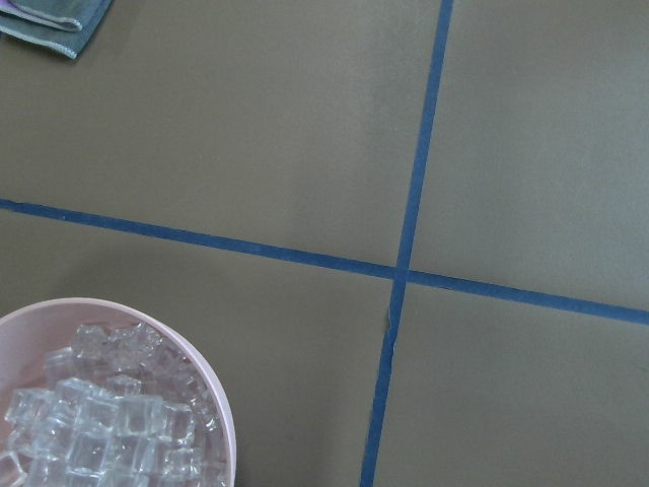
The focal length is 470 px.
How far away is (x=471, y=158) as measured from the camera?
0.38m

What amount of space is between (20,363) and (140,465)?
0.12 metres

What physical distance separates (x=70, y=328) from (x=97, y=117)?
0.629 ft

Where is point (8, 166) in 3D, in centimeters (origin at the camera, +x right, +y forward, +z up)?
(-28.0, 41.3, 6.6)

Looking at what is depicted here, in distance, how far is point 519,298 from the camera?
0.36 meters

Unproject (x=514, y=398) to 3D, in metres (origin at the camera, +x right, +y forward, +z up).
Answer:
(0.142, 0.353, -0.118)

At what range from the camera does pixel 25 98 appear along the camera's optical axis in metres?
0.42

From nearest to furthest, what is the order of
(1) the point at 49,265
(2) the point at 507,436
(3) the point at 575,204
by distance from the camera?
(2) the point at 507,436 < (3) the point at 575,204 < (1) the point at 49,265

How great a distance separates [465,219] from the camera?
1.234ft

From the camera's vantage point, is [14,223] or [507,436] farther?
[14,223]

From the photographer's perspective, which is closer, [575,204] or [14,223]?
[575,204]

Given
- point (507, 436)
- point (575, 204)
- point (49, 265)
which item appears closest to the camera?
point (507, 436)

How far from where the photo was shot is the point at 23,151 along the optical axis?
414mm

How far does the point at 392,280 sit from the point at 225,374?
152 mm

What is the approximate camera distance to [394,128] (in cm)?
39.2

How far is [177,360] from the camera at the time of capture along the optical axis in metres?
0.34

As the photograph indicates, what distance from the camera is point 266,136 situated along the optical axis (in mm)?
399

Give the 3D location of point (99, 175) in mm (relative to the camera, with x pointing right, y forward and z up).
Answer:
(-195, 405, 58)

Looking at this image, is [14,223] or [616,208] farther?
[14,223]

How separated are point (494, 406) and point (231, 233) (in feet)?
0.81

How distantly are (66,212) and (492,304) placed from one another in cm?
36.2

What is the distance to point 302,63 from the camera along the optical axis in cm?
40.7

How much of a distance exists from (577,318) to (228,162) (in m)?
0.30
